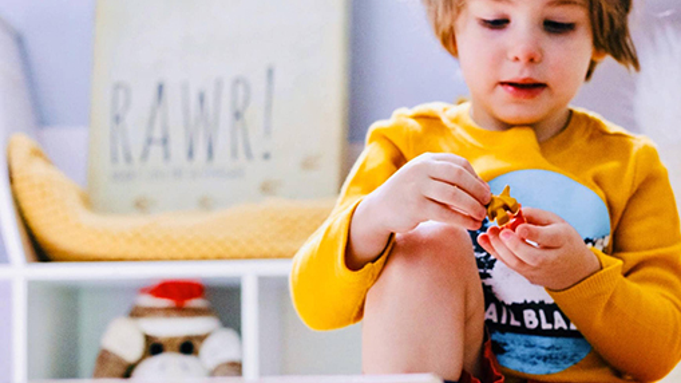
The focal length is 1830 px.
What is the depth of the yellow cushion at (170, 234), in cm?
174.6
